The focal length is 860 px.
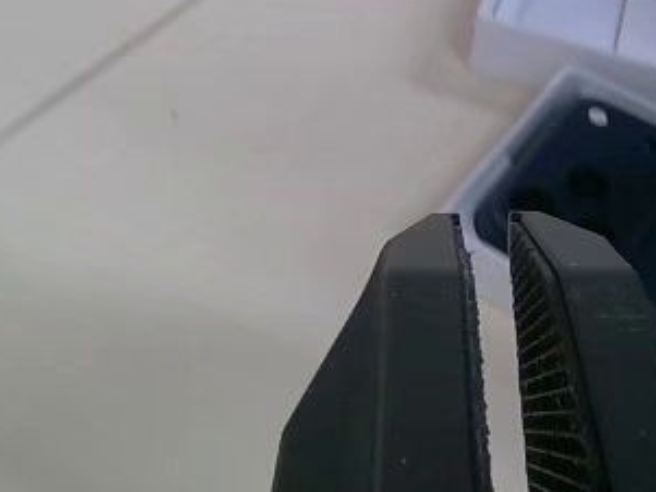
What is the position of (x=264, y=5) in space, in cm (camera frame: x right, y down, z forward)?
(-2.4, -9.3, 32.6)

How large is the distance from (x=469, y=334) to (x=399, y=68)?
247 mm

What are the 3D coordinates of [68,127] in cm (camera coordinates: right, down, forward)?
(-8.2, -3.8, 28.0)

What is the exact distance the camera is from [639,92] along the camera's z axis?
29.2 cm

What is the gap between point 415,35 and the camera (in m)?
0.321

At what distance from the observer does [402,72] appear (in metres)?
0.307

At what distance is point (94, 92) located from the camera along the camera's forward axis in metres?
0.290

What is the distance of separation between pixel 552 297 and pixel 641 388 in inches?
0.48

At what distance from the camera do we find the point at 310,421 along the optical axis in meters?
0.068

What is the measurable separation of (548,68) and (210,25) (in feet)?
0.409

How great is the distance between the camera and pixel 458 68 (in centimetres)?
31.0

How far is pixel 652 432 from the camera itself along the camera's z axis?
63 millimetres

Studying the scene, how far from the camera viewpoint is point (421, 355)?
0.229 feet

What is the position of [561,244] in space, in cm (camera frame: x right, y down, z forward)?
(2.3, 0.0, 8.3)

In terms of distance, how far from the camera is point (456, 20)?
0.328m
